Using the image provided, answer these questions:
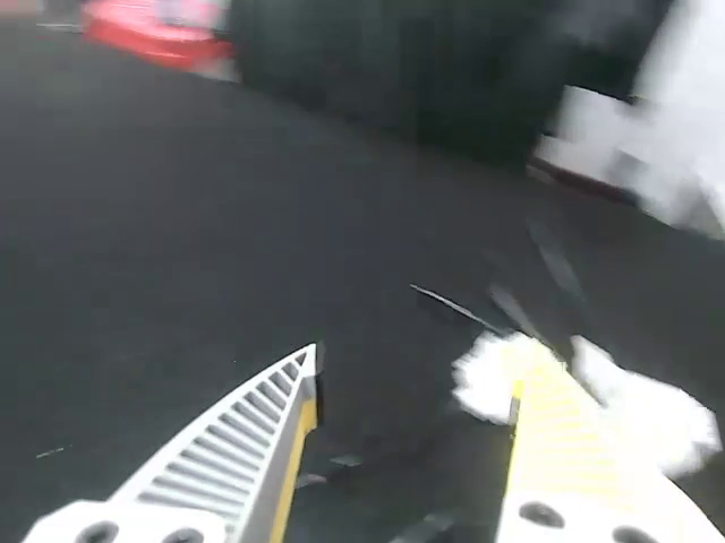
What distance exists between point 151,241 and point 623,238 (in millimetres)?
383

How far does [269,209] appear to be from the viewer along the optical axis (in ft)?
1.25

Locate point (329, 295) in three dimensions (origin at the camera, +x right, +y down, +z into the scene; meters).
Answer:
(-0.014, 0.020, 0.337)

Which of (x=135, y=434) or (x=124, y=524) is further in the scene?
(x=135, y=434)

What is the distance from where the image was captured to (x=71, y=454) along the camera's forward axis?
9.60 inches

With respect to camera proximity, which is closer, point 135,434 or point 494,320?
point 135,434

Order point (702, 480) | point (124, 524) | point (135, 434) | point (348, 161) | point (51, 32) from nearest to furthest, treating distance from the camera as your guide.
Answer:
point (124, 524) < point (135, 434) < point (702, 480) < point (348, 161) < point (51, 32)

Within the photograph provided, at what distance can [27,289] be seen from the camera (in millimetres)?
296

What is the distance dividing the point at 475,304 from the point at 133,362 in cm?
22.1

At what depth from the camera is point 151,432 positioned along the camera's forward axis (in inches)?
10.13

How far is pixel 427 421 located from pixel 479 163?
273 mm

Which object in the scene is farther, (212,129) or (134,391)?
(212,129)

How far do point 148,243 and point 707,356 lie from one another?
39.9 centimetres

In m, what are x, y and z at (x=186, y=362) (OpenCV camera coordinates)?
(-0.091, 0.054, 0.286)

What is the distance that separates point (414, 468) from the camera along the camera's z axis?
272 mm

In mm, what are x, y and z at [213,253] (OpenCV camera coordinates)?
(-91, -7, 341)

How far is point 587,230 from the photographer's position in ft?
1.46

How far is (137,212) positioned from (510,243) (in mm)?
279

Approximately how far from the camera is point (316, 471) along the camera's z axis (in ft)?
0.86

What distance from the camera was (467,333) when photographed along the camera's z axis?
34.0cm

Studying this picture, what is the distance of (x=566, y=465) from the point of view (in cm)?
8.4

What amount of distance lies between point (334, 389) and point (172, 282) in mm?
120

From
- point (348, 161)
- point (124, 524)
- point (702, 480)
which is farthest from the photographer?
point (348, 161)
